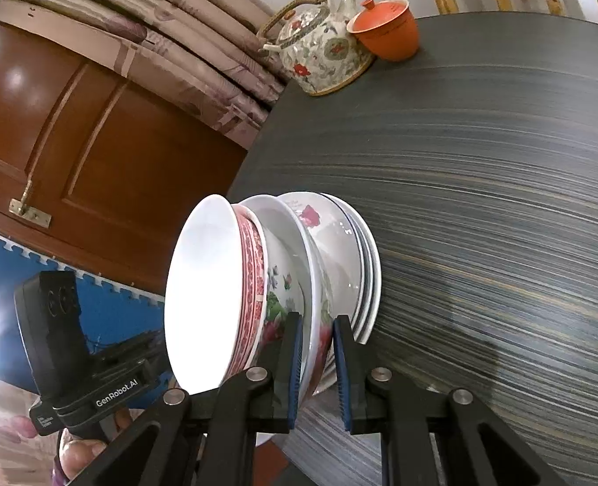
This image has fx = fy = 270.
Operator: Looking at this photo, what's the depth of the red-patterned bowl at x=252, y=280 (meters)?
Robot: 0.102
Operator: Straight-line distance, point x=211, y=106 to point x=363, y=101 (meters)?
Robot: 0.577
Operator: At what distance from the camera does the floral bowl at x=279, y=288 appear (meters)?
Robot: 0.110
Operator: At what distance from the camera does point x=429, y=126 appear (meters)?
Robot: 0.216
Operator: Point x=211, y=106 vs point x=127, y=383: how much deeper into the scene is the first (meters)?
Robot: 0.574
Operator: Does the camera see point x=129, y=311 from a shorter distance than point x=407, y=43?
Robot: No
